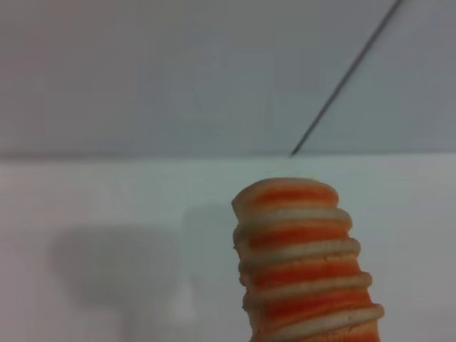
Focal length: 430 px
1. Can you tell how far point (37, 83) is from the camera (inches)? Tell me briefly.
The depth at point (37, 83) is 11.7 inches.
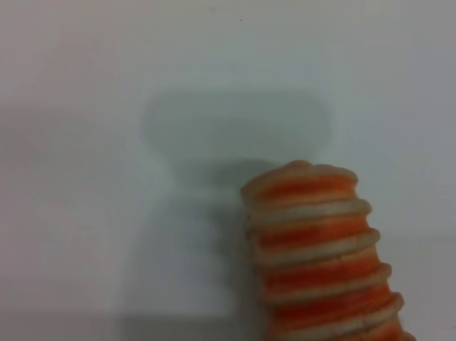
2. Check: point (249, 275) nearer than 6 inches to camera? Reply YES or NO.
NO
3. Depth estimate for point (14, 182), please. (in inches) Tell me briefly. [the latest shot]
Measured from the camera, point (14, 182) is 9.5 inches away.
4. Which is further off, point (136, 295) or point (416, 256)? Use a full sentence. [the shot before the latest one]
Of point (136, 295) and point (416, 256), the camera is farther from point (416, 256).
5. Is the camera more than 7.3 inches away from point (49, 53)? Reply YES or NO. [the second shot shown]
YES
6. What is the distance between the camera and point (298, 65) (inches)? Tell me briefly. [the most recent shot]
Along the camera's viewing axis, point (298, 65) is 10.5 inches out.
